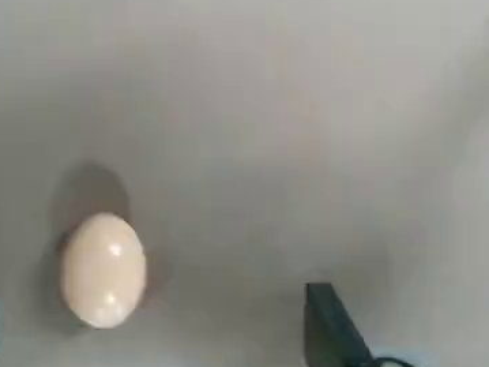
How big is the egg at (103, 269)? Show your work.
Physical span ≈ 5.5 cm
Opposite edges: (103, 213), (103, 328)
Apparent span = 328 - 213 = 115 px
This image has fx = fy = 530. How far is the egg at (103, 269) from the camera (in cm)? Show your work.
Distance = focal length * physical span / apparent span = 530 * 5.5 / 115 = 25.3 cm
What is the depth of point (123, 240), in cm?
25.5
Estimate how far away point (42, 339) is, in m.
0.279
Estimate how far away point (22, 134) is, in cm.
25.7
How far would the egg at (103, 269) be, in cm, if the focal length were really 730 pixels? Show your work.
Distance = focal length * physical span / apparent span = 730 * 5.5 / 115 = 34.9 cm
